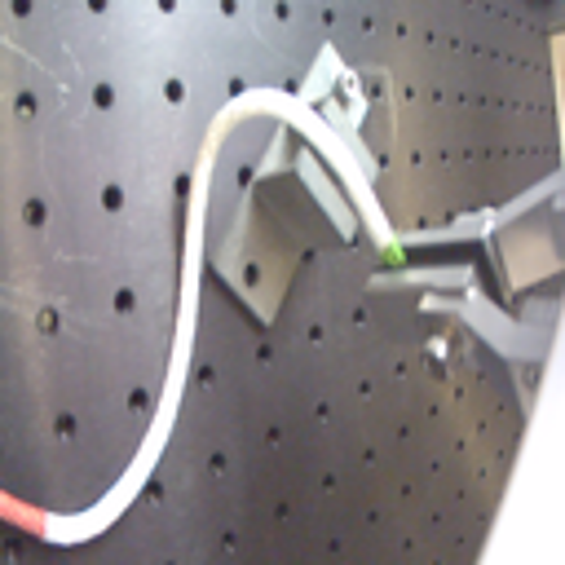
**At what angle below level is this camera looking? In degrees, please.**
55 degrees

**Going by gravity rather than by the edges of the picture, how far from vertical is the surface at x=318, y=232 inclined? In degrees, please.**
1 degree

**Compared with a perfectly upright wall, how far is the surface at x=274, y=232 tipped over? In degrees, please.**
89 degrees

